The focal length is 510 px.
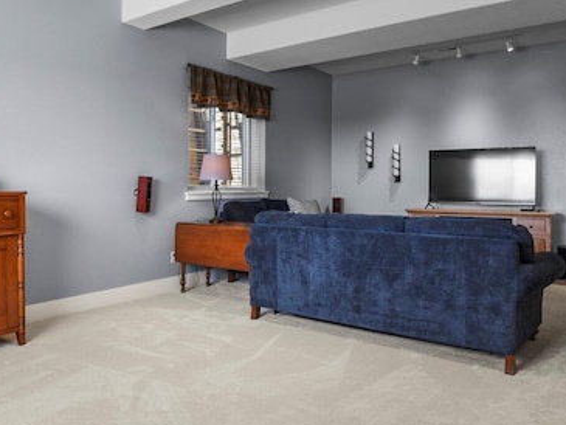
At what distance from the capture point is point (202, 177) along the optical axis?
4.78 meters

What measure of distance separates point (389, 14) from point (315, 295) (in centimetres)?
262

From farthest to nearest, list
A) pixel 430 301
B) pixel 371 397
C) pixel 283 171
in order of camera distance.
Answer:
pixel 283 171 → pixel 430 301 → pixel 371 397

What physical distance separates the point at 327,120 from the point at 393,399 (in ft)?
18.4

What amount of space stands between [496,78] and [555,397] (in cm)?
491

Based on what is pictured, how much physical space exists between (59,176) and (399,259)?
8.33ft

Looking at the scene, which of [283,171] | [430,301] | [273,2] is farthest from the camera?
[283,171]

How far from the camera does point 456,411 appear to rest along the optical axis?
2.43 meters

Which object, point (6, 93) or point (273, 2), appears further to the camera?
point (273, 2)

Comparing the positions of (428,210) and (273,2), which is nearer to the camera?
(273,2)

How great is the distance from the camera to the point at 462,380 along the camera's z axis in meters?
2.83

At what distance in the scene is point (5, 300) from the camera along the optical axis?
2.96 m

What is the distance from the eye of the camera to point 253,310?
3.87 m

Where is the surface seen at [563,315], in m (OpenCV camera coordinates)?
(2.13, 0.79, 4.38)

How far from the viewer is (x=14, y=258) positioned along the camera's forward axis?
9.83 feet

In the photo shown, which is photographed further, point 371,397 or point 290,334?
point 290,334

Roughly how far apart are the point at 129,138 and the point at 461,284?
9.42 ft

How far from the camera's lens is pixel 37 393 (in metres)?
2.35

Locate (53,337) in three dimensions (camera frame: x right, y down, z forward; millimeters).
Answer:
(-1521, 829, 3239)

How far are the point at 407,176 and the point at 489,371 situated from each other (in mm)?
4537

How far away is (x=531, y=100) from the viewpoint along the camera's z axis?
21.3ft

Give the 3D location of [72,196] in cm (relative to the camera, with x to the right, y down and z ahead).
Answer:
(-168, -13, 388)

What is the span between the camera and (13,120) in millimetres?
3410
